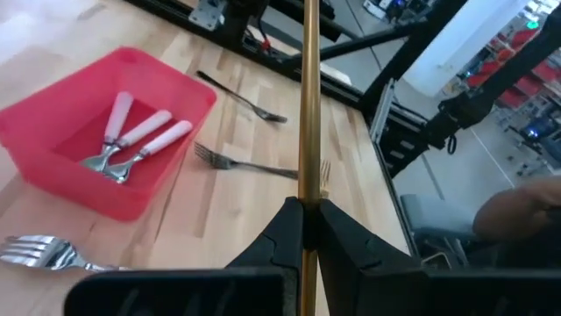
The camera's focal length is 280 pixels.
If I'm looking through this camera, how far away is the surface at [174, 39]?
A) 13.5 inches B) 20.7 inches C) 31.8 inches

B

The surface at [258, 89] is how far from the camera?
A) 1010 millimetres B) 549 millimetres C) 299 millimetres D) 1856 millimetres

B

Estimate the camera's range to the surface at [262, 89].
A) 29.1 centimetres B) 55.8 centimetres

B

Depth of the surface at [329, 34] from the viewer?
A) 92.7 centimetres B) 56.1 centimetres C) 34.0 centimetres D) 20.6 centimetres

A

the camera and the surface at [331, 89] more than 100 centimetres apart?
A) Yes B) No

B

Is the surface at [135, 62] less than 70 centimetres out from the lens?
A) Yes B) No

A

